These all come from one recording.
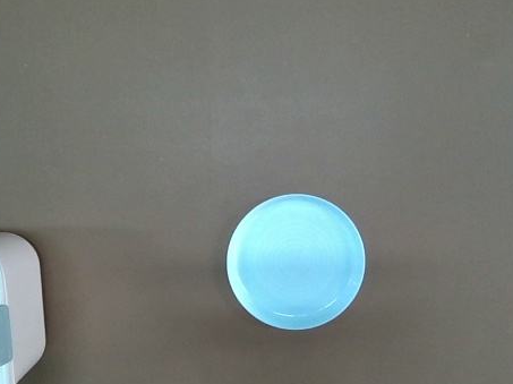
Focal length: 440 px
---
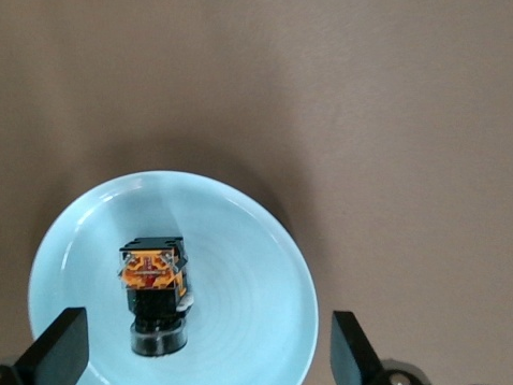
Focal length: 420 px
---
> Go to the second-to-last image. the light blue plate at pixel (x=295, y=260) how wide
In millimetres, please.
186 mm.
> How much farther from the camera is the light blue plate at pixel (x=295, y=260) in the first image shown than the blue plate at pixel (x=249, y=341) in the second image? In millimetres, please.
328 mm.
